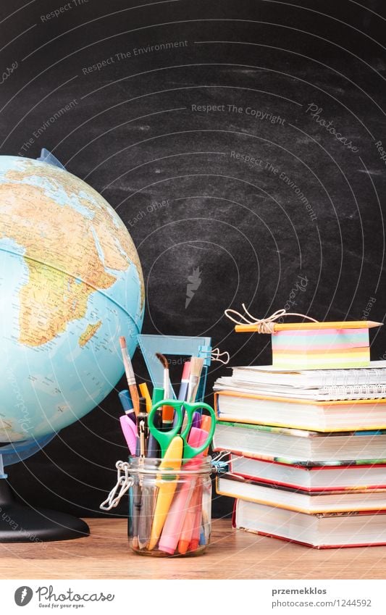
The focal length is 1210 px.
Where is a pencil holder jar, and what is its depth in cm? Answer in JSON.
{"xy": [169, 506], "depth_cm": 129.8}
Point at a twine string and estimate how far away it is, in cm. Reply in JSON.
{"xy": [261, 321], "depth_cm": 143.2}
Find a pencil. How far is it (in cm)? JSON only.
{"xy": [310, 326], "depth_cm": 138.1}
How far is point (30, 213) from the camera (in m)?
1.35
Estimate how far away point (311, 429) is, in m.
1.32
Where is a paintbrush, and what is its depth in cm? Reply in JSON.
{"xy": [166, 394], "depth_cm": 133.0}
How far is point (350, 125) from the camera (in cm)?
167.8
